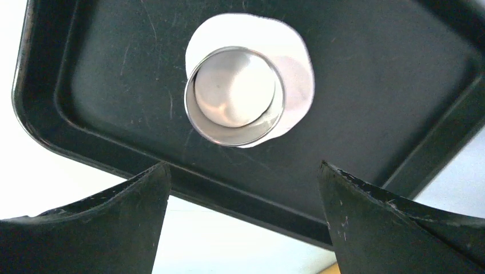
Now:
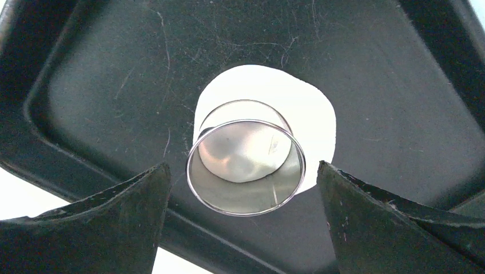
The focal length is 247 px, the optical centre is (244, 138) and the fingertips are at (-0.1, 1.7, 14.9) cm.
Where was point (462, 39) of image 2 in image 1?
out of view
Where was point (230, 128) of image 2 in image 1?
[217, 75]
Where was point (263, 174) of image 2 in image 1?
[259, 114]
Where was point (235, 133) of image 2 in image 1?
[222, 78]
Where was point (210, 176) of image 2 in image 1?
[215, 126]
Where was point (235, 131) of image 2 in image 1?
[222, 77]
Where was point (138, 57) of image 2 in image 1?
[130, 34]
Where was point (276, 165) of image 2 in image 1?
[266, 101]
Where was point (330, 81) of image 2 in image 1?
[290, 12]
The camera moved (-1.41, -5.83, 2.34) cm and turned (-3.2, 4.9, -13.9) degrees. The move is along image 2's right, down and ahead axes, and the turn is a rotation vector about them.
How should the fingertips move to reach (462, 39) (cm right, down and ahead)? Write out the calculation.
Match in image 1: out of view, so can't triangulate
Depth ≈ 13.9 cm
Right of the camera = (x - centre x) * depth / focal length = (462 - 244) * 13.9 / 247 = 12.3 cm
Down from the camera = (y - centre y) * depth / focal length = (39 - 138) * 13.9 / 247 = -5.6 cm
Offset = (right, down, depth) - fingertips = (12.3, -5.6, 13.9) - (-0.1, 1.7, 14.9) = (12.4, -7.3, -1.0) cm
Between the fingers? no
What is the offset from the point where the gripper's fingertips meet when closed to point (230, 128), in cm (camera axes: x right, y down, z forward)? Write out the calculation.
Match in image 1: (217, 75)
Lens distortion: small
With the camera's turn undone = (217, 75) rotated by (3.2, -4.9, 13.9) degrees = (213, 52)
Parallax in y = 52 - 128 = -76 px
Pixels from centre = 52 - 138 = -86 px
Depth = (focal length * move down - pixels from centre * move ahead) / parallax = (247 * (-5.83) - (-86) * 2.34) / (-76) = (-1440.01 - (-201.24)) / (-76) = -1238.77 / (-76) = 16.3 cm
Right of the camera = (x - centre x) * depth / focal length = (230 - 244) * 16.3 / 247 = -0.9 cm
Down from the camera = (y - centre y) * depth / focal length = (128 - 138) * 16.3 / 247 = -0.7 cm
Offset = (right, down, depth) - fingertips = (-0.9, -0.7, 16.3) - (-0.1, 1.7, 14.9) = (-0.8, -2.4, 1.4) cm
Between the fingers? no
